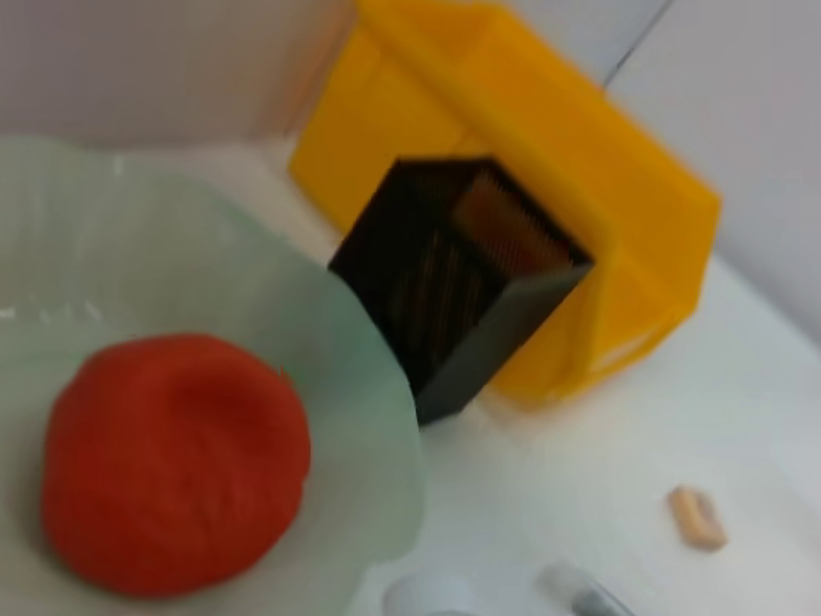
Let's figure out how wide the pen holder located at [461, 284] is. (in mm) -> 95mm
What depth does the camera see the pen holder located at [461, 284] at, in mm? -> 364mm
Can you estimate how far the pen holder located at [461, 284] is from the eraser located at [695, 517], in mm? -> 224mm
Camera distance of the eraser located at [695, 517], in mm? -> 496mm
